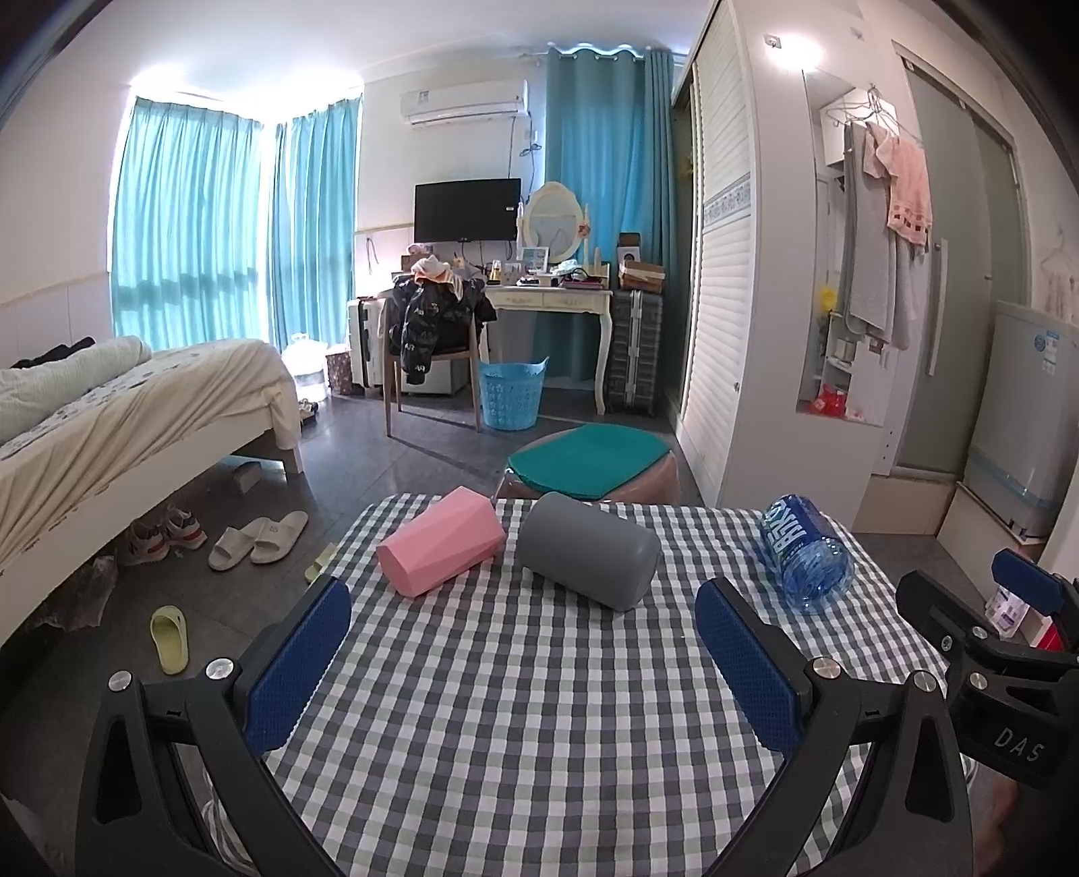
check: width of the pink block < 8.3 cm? yes
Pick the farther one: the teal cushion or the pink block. teal cushion
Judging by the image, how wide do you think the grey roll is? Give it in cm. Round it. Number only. 7
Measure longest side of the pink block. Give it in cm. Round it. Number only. 11
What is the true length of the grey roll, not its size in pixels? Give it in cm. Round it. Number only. 11
